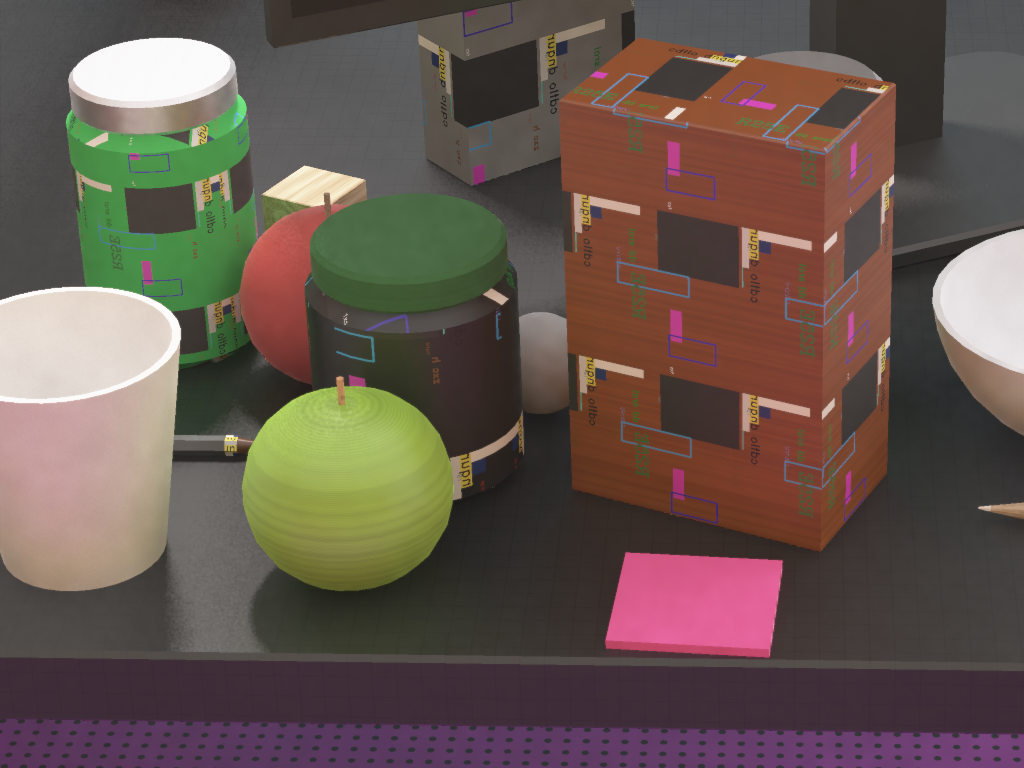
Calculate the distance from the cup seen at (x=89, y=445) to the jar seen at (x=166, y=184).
16.7 centimetres.
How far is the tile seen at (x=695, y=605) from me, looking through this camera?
109.3 centimetres.
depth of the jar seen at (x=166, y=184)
121.8 centimetres.
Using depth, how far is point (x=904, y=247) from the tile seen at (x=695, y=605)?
27.8 centimetres.
